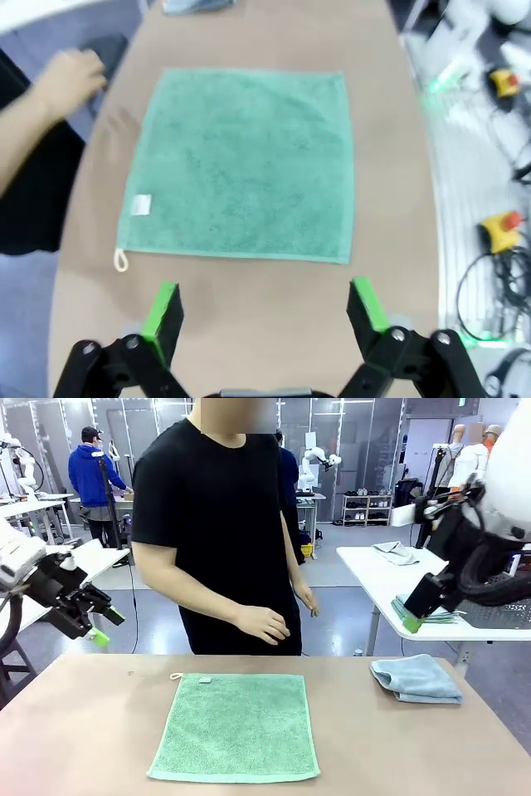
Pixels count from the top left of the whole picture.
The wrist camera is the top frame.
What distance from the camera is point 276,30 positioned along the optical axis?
561mm

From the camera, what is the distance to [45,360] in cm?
109.8

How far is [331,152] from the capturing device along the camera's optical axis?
46.2cm

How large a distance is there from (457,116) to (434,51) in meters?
0.190

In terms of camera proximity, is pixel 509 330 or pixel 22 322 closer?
pixel 509 330

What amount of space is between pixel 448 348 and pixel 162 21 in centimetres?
74.6

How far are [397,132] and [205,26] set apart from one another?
1.480 ft

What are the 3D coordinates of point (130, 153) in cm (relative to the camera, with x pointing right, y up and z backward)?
(-22.2, 8.3, -45.9)

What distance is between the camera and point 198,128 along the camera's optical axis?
1.548ft

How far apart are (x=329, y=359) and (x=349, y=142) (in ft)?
1.079

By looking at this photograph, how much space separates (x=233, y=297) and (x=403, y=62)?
0.565 meters

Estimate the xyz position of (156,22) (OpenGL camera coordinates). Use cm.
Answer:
(-25.3, 42.2, -57.9)

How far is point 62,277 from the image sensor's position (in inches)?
15.37

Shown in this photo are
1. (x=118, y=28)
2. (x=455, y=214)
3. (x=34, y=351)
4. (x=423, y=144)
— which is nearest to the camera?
(x=423, y=144)

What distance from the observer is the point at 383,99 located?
50.3 cm

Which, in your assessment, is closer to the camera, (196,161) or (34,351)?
(196,161)

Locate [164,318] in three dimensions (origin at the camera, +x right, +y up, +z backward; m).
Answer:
(-0.040, -0.046, -0.110)

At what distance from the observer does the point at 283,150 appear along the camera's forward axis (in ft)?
1.513

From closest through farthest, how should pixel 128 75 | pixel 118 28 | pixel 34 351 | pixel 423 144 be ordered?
pixel 423 144 < pixel 128 75 < pixel 34 351 < pixel 118 28

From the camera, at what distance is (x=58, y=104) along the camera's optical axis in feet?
1.034

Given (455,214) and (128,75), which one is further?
(455,214)

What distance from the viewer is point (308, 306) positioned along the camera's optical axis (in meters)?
0.388

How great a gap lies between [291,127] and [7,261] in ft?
5.786
